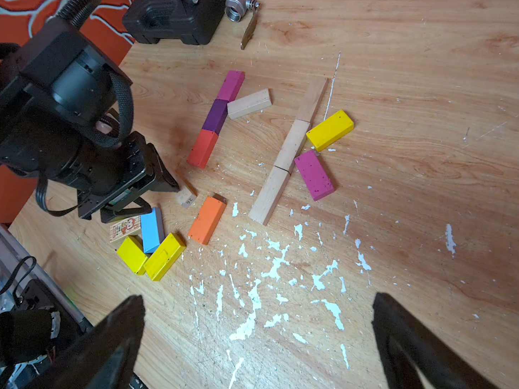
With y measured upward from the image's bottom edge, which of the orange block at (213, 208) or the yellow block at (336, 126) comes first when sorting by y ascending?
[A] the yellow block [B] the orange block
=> [B] the orange block
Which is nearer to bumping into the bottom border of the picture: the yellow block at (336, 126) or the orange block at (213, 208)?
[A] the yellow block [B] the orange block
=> [B] the orange block
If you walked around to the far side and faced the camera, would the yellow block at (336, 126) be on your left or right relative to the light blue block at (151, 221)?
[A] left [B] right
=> [A] left
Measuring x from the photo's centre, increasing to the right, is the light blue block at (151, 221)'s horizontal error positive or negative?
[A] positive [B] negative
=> [B] negative
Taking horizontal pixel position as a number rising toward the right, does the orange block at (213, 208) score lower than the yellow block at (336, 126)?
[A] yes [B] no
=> [A] yes
